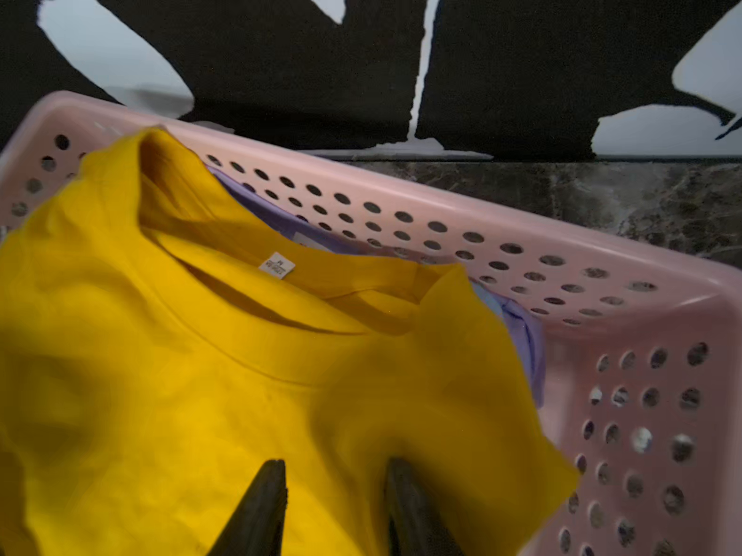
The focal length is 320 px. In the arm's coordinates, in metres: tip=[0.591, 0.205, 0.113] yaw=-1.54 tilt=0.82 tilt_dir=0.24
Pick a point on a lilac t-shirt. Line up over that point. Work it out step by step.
Lilac t-shirt: at (284, 220)
Going straight down, the gripper lands at: (342, 461)
Offset right in the image ≈ -0.040 m
Offset up in the image ≈ 0.111 m
Image right, in the arm's axes = (cos(yaw), sin(yaw)) = (cos(-1.54), sin(-1.54)) = (0.031, -1.000)
Image up, in the arm's axes = (-sin(yaw), cos(yaw)) = (1.000, 0.031)
Move = offset right · image right + offset up · image up = -0.040 · (0.031, -1.000) + 0.111 · (1.000, 0.031) = (0.110, 0.043) m
Target = tip + move = (0.591, 0.205) + (0.110, 0.043) = (0.701, 0.248) m
Length of the move = √(0.110² + 0.043²) = 0.118 m
Already lined up (within 0.02 m)? 0.118 ≥ 0.02, so no
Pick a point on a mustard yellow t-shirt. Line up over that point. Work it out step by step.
Mustard yellow t-shirt: at (177, 391)
Going straight down, the gripper lands at: (342, 461)
Offset right in the image ≈ -0.078 m
Offset up in the image ≈ 0.022 m
Image right, in the arm's axes = (cos(yaw), sin(yaw)) = (cos(-1.54), sin(-1.54)) = (0.031, -1.000)
Image up, in the arm's axes = (-sin(yaw), cos(yaw)) = (1.000, 0.031)
Move = offset right · image right + offset up · image up = -0.078 · (0.031, -1.000) + 0.022 · (1.000, 0.031) = (0.020, 0.079) m
Target = tip + move = (0.591, 0.205) + (0.020, 0.079) = (0.611, 0.284) m
Length of the move = √(0.020² + 0.079²) = 0.081 m
Already lined up (within 0.02 m)? 0.081 ≥ 0.02, so no
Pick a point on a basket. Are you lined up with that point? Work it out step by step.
Basket: at (519, 234)
Going straight down, the gripper lands at: (342, 461)
Offset right in the image ≈ 0.067 m
Offset up in the image ≈ 0.074 m
Image right, in the arm's axes = (cos(yaw), sin(yaw)) = (cos(-1.54), sin(-1.54)) = (0.031, -1.000)
Image up, in the arm's axes = (-sin(yaw), cos(yaw)) = (1.000, 0.031)
Move = offset right · image right + offset up · image up = 0.067 · (0.031, -1.000) + 0.074 · (1.000, 0.031) = (0.076, -0.065) m
Target = tip + move = (0.591, 0.205) + (0.076, -0.065) = (0.667, 0.140) m
Length of the move = √(0.076² + (-0.065)²) = 0.100 m
Lined up (within 0.02 m)? 0.100 ≥ 0.02, so no
